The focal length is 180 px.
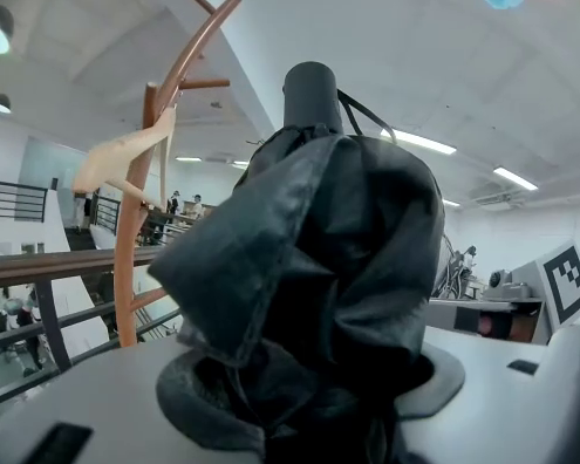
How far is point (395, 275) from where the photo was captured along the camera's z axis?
5.5cm

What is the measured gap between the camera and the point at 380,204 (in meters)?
0.06

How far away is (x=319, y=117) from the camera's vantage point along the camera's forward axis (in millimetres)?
94

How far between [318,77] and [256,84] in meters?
1.53

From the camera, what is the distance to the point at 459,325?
3.38 inches

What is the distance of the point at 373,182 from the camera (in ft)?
0.21

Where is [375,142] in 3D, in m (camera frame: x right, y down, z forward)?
(0.035, -0.038, 0.064)

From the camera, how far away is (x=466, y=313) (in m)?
0.08

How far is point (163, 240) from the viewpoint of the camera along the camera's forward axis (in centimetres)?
359.9

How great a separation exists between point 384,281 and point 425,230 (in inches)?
1.04

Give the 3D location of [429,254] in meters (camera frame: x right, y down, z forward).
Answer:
(0.054, 0.009, 0.056)

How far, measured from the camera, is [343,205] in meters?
0.06

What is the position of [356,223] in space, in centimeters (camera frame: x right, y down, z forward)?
(2.5, -0.3, 6.3)

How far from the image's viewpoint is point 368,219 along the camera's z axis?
0.06 metres
